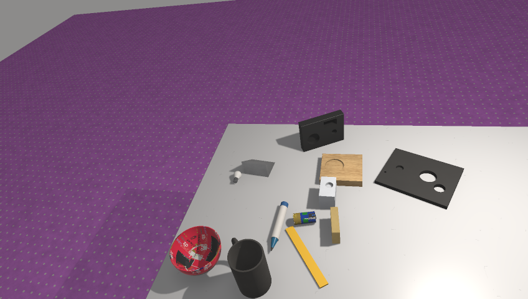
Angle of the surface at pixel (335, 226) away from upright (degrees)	89 degrees
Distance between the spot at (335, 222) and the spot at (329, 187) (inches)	4.1 inches
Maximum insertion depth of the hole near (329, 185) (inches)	0.3 inches
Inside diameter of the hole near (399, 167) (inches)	0.7 inches
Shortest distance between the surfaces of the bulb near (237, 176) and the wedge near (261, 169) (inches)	0.4 inches
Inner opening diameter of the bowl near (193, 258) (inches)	4.1 inches
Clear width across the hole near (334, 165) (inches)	1.9 inches
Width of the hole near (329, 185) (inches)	0.7 inches
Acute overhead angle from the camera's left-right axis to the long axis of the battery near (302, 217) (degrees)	1 degree
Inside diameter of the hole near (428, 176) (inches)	1.5 inches
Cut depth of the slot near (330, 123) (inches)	0.7 inches
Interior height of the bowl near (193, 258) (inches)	2.1 inches
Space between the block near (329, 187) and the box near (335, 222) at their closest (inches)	0.9 inches
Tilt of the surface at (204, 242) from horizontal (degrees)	55 degrees
